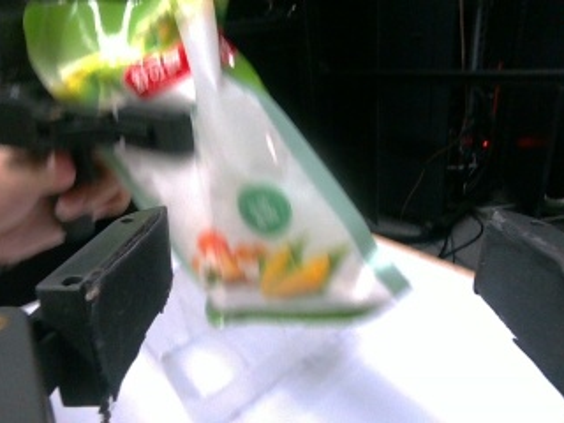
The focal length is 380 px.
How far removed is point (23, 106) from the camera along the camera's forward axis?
0.640 ft

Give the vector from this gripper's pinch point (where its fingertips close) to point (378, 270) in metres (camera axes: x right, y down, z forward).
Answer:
(0.036, 0.022, 0.069)

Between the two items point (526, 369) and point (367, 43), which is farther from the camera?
point (367, 43)

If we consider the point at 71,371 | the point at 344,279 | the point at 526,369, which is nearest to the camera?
the point at 71,371

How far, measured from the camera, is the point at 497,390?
35.4 centimetres

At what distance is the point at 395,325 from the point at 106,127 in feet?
1.23

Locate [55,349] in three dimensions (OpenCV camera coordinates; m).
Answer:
(-0.037, 0.023, 0.063)

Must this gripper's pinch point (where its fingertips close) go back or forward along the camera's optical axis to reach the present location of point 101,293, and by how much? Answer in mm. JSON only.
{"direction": "back", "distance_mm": 47}

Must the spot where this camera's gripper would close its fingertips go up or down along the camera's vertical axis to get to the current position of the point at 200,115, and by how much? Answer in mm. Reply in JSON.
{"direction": "up", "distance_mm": 49}

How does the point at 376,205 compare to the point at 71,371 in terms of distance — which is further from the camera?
the point at 376,205

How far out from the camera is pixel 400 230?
177.0cm

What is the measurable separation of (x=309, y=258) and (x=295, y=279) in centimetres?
1.4

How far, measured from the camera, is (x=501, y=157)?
6.475 ft

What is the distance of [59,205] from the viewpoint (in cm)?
25.0

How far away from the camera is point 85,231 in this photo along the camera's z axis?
0.28 metres

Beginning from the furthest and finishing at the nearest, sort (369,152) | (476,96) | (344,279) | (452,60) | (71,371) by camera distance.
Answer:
(476,96) → (369,152) → (452,60) → (344,279) → (71,371)

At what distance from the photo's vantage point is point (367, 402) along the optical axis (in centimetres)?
35.9

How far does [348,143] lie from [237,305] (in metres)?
1.53

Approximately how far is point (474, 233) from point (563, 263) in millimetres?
1939

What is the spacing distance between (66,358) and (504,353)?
0.44 meters

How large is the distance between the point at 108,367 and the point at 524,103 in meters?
2.07

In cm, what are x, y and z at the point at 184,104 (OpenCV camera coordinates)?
(-4.8, -5.3, 19.0)

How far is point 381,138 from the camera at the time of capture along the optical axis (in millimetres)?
1602

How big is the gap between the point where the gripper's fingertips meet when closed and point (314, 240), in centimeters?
6.1

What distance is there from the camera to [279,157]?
0.17 m

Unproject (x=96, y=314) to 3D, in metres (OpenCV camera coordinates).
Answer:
(-0.031, 0.017, 0.064)

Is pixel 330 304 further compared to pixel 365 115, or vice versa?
pixel 365 115
